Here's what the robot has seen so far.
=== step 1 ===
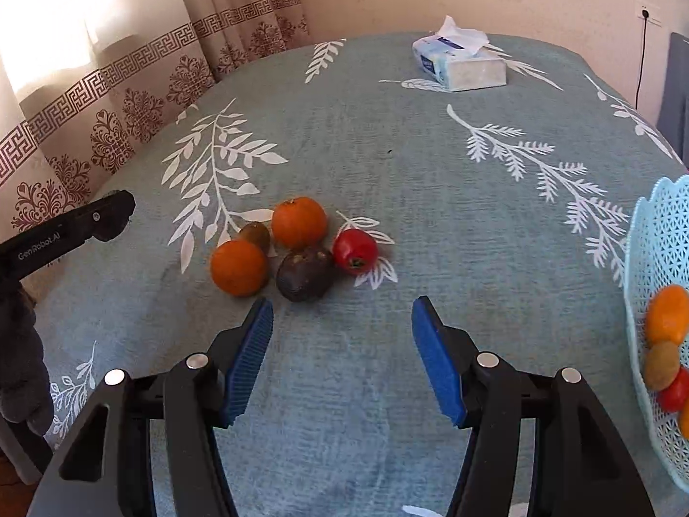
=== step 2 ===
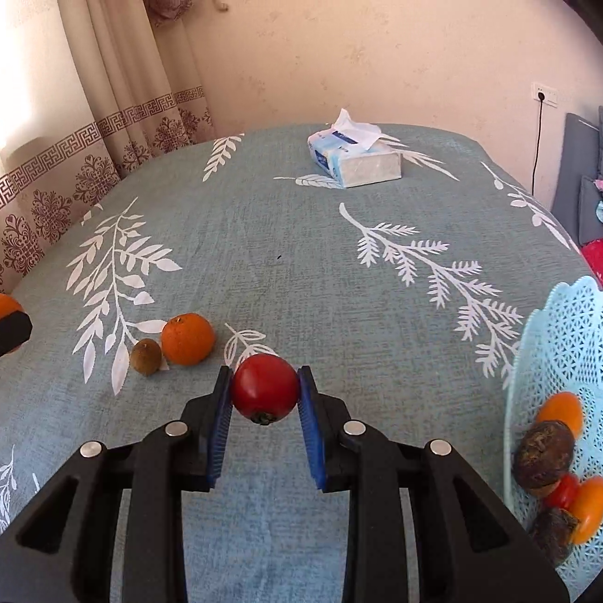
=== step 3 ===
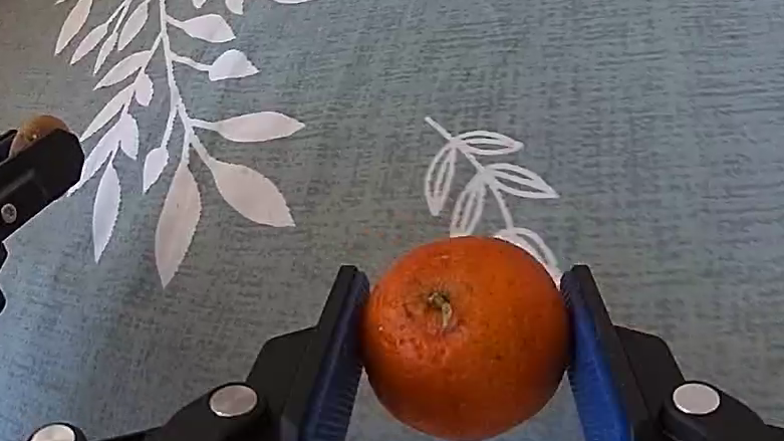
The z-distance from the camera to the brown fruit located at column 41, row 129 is 16.6 cm.
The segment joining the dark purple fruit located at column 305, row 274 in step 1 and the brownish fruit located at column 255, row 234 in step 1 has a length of 6.3 cm.
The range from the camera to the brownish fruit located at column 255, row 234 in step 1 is 21.2 cm.
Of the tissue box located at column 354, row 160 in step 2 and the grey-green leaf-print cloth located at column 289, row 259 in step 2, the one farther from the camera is the tissue box.
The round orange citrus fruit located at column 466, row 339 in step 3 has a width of 3.7 cm.
